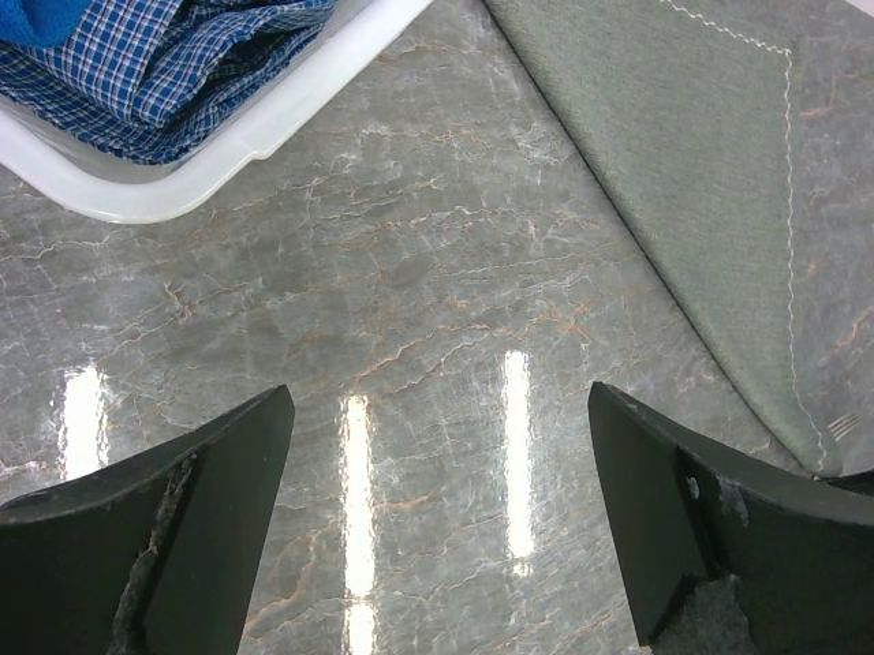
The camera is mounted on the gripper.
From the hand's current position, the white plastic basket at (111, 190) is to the left.
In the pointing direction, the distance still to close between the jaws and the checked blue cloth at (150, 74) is 0.141 metres.
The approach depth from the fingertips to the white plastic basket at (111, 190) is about 0.075 metres.
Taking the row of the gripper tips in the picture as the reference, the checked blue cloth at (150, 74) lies above it.
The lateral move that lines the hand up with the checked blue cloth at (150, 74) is 0.120 metres to the left.
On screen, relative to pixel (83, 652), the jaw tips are higher.
